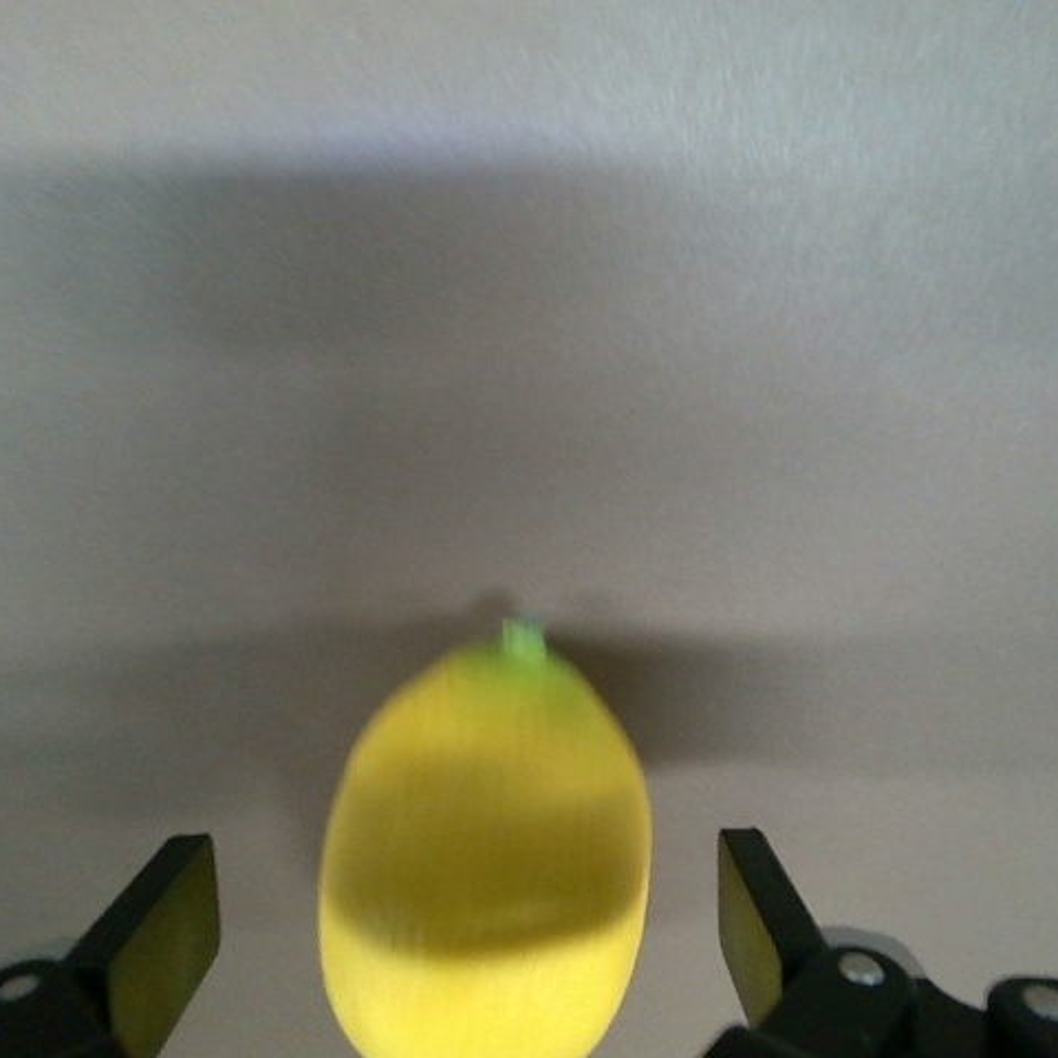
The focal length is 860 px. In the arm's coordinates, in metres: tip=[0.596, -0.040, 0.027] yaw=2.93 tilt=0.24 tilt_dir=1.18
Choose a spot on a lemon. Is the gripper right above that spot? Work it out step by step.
Lemon: at (488, 843)
Going straight down, the gripper lands at: (469, 843)
Gap right in the image ≈ 0.006 m
Gap up in the image ≈ 0.021 m
Image right, in the arm's axes = (cos(yaw), sin(yaw)) = (cos(2.93), sin(2.93)) = (-0.978, 0.210)
Image up, in the arm's axes = (-sin(yaw), cos(yaw)) = (-0.210, -0.978)
Move = gap right × image right + gap up × image up = 0.006 × (-0.978, 0.210) + 0.021 × (-0.210, -0.978) = (-0.010, -0.019) m
New position = tip + move = (0.596, -0.040) + (-0.010, -0.019) = (0.586, -0.059) m
Distance to move = √((-0.010)² + (-0.019)²) = 0.021 m
Lined up (within 0.02 m)? 0.021 ≥ 0.02, so no
